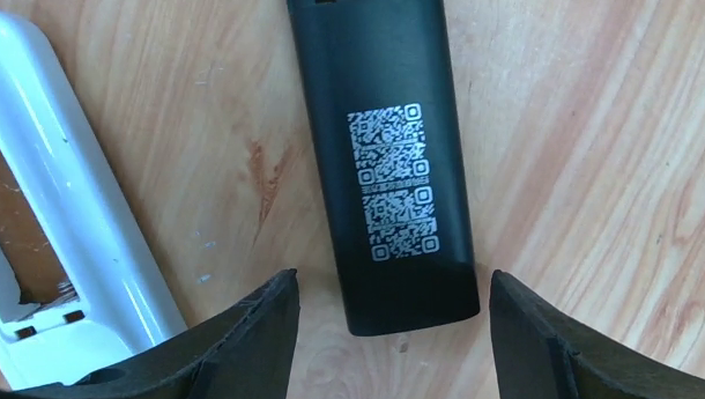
Prompt: Estimate the camera's range to the white remote seen at [27, 194]. (Unit: m) Tell me briefly.
Response: Estimated at 0.128 m.

Prompt: What's the distance to the black remote seen at [391, 149] from the camera position, in m? Tell me briefly.
Response: Roughly 0.132 m.

Prompt: Depth of the surface at [280, 145] from the viewer, in m? Tell me briefly.
Response: 0.147 m.

Prompt: I want to know how far the surface at [29, 258] is from the camera. (Unit: m) Tell me briefly.
Response: I'd estimate 0.145 m.

Prompt: what depth is the surface at [64, 281] at
(Unit: m) Tell me briefly.
Response: It's about 0.142 m away.

Prompt: How far into the scene is the surface at [659, 169], counting from the camera, in m? Tell me briefly.
Response: Close to 0.146 m.

Prompt: please estimate depth for the surface at [695, 302]
(Unit: m) Tell me briefly.
Response: It's 0.154 m away.

Prompt: What's the distance from my viewpoint to the surface at [563, 30], in m? Tell me briefly.
Response: It's about 0.139 m away.

